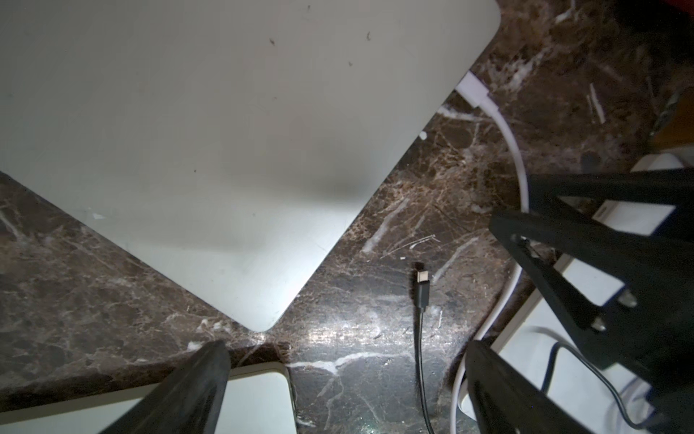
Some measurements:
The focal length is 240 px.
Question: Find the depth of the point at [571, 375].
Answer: 18.2 cm

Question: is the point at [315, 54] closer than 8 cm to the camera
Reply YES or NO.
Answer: NO

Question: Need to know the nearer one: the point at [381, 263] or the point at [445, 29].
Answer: the point at [445, 29]

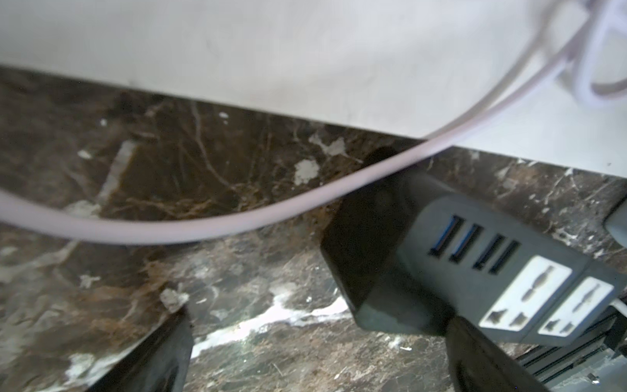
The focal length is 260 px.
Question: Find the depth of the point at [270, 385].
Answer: 13.3 cm

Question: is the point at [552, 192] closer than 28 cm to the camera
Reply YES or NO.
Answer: YES

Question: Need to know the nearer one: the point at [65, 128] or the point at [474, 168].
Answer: the point at [65, 128]

